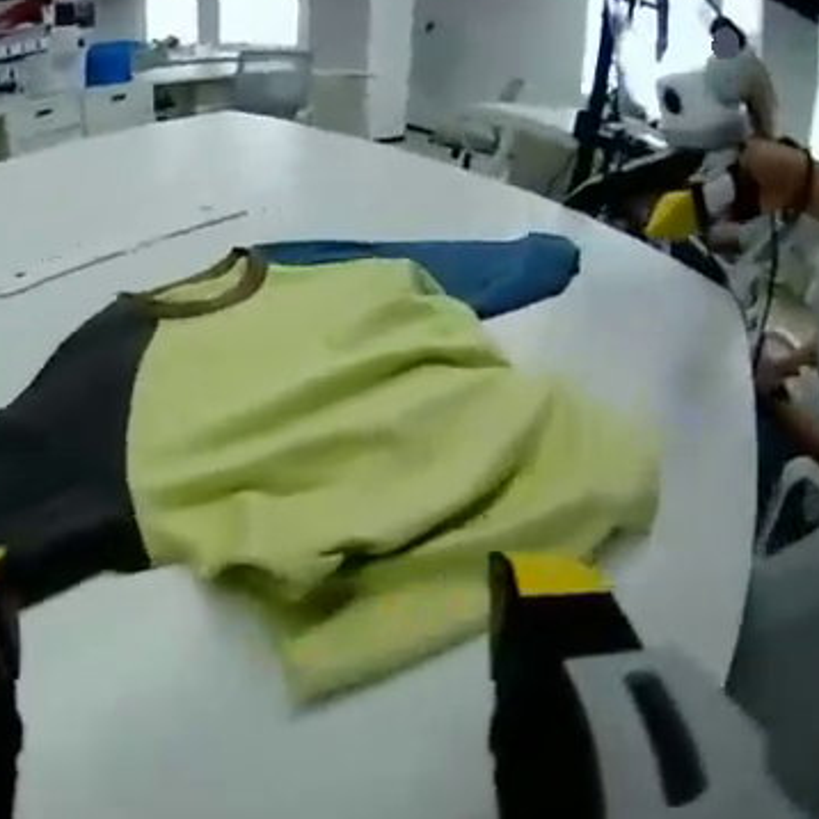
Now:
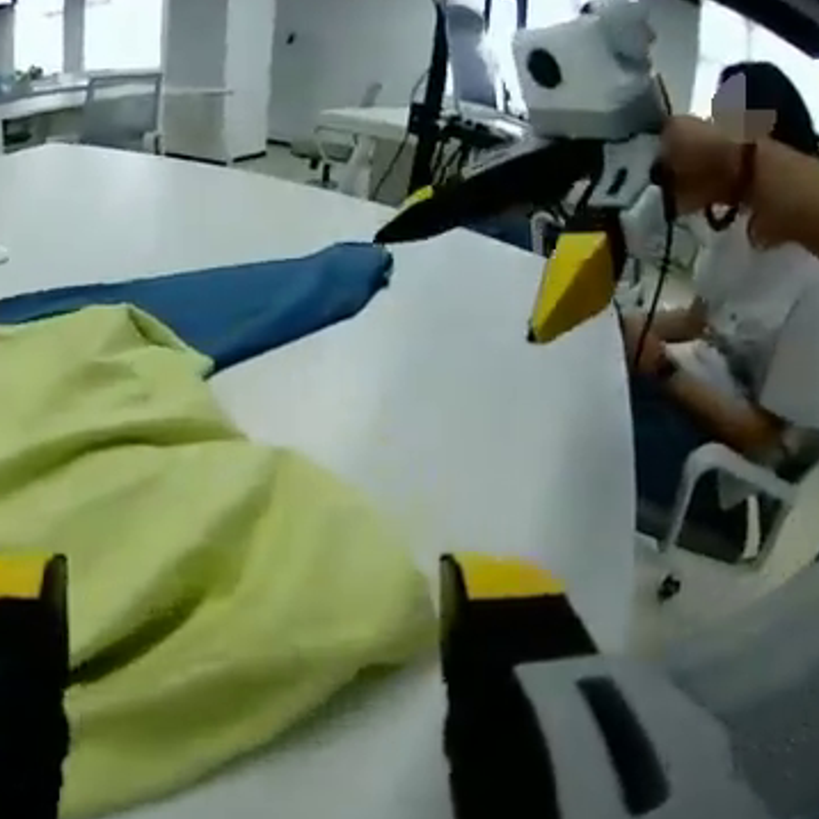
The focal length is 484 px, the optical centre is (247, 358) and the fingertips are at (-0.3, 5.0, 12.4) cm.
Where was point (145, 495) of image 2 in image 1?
[474, 398]
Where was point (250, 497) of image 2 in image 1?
[545, 405]
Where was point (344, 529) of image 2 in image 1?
[607, 430]
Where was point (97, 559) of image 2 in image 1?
[439, 448]
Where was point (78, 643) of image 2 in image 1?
[431, 511]
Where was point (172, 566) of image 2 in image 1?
[501, 451]
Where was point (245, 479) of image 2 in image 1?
[542, 391]
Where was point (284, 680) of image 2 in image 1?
[569, 531]
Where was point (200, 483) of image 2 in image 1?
[513, 391]
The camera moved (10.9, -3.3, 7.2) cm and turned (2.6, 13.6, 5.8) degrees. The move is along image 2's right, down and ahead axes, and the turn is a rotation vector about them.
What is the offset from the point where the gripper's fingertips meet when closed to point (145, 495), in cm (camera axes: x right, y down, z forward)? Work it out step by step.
In image 1: (474, 398)
Lens distortion: too large to triangulate
Depth by eye ≈ 20.9 cm
Right of the camera ≈ -4.6 cm
Down from the camera ≈ 6.2 cm
From the fingertips = (right, down, depth) - fingertips = (-4.6, 6.2, 20.9) - (-0.3, 5.0, 12.4) = (-4.3, 1.2, 8.5) cm
Between the fingers? no
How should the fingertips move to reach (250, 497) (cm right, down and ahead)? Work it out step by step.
In image 1: (545, 405)
Lens distortion: too large to triangulate
Depth by eye ≈ 19.8 cm
Right of the camera ≈ 0.1 cm
Down from the camera ≈ 5.9 cm
From the fingertips = (right, down, depth) - fingertips = (0.1, 5.9, 19.8) - (-0.3, 5.0, 12.4) = (0.4, 0.9, 7.4) cm
Between the fingers? no
